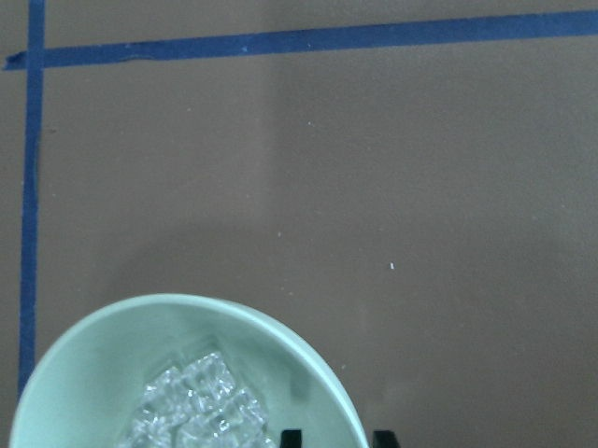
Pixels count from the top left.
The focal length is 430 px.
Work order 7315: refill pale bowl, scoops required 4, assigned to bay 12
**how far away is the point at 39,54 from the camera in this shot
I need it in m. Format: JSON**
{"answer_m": 0.222}

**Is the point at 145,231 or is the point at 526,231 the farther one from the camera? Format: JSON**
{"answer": "point at 145,231"}

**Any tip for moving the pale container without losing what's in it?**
keep it level and move slowly

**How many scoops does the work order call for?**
The work order calls for 4 scoops.

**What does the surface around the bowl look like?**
flat, plain grey-brown, with blue tape

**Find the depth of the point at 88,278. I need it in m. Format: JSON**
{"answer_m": 0.215}

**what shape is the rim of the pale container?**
round

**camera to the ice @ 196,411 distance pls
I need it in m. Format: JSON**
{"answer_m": 0.191}

